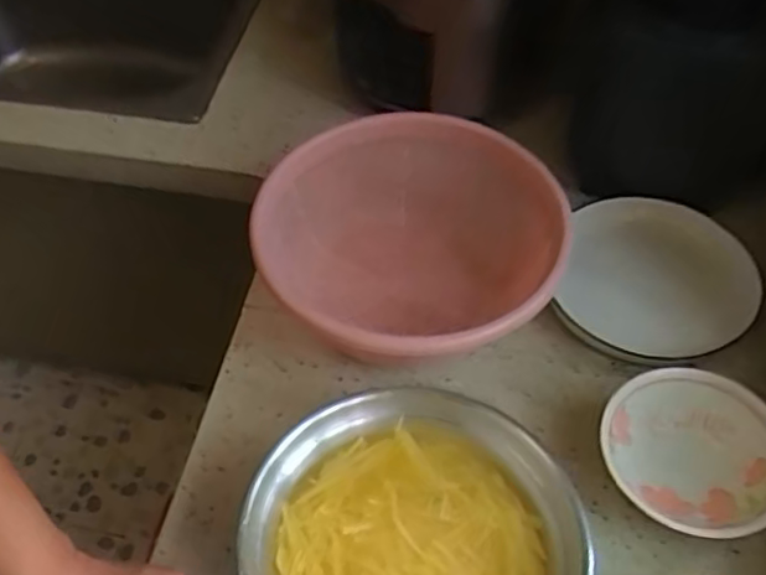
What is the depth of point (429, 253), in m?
0.681
